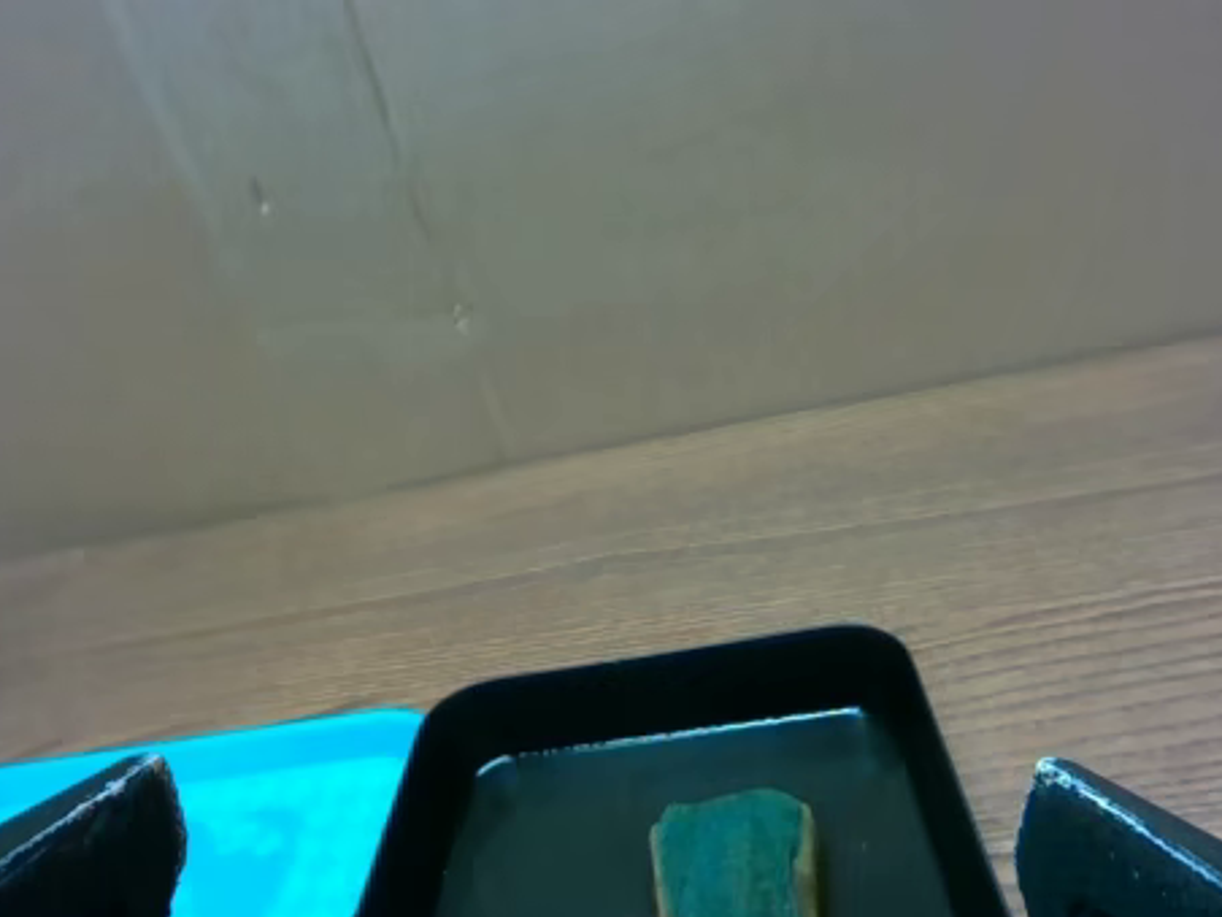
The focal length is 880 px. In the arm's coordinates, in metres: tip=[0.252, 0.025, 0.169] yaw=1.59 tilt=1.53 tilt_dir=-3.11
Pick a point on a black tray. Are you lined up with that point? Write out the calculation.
Black tray: pixel (558, 756)
Spot straight below the gripper: below the picture
Offset right in the picture ≈ -0.063 m
Offset up in the picture ≈ 0.201 m
Picture right, in the arm's axes = (cos(yaw), sin(yaw)) = (cos(1.59), sin(1.59)) = (-0.019, 1.000)
Picture up, in the arm's axes = (-sin(yaw), cos(yaw)) = (-1.000, -0.019)
Move = offset right × picture right + offset up × picture up = -0.063 × (-0.019, 1.000) + 0.201 × (-1.000, -0.019) = (-0.200, -0.067) m
New position = tip + move = (0.252, 0.025) + (-0.200, -0.067) = (0.052, -0.042) m
Distance to move = √((-0.200)² + (-0.067)²) = 0.211 m
Lined up (within 0.02 m)? 0.211 ≥ 0.02, so no
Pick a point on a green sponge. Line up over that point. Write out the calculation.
Green sponge: pixel (731, 842)
Spot straight below the gripper: below the picture
Offset right in the picture ≈ 0.003 m
Offset up in the picture ≈ 0.121 m
Picture right, in the arm's axes = (cos(yaw), sin(yaw)) = (cos(1.59), sin(1.59)) = (-0.019, 1.000)
Picture up, in the arm's axes = (-sin(yaw), cos(yaw)) = (-1.000, -0.019)
Move = offset right × picture right + offset up × picture up = 0.003 × (-0.019, 1.000) + 0.121 × (-1.000, -0.019) = (-0.121, 0.001) m
New position = tip + move = (0.252, 0.025) + (-0.121, 0.001) = (0.131, 0.026) m
Distance to move = √((-0.121)² + 0.001²) = 0.121 m
Already lined up (within 0.02 m)? 0.121 ≥ 0.02, so no
